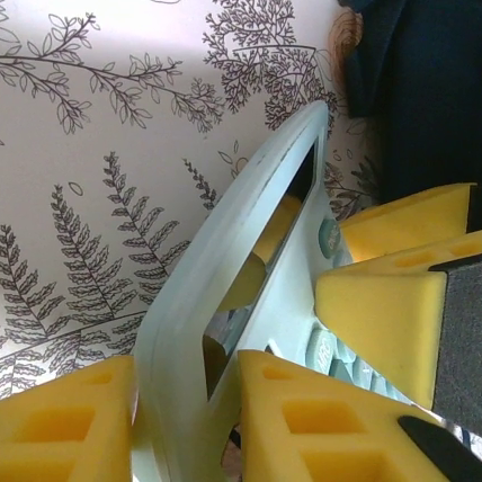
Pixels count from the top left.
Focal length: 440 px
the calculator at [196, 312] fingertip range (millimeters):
20
